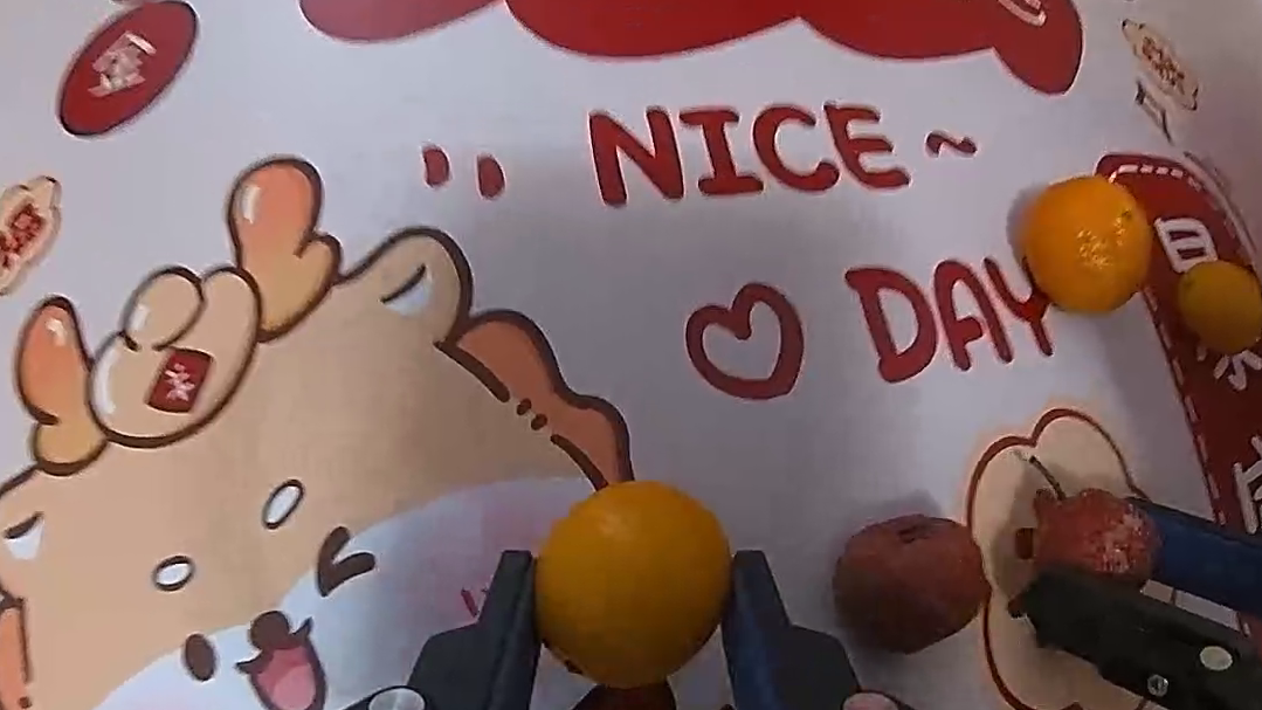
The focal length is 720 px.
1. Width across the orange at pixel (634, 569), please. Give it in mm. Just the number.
30
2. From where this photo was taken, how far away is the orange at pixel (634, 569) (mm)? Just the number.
104
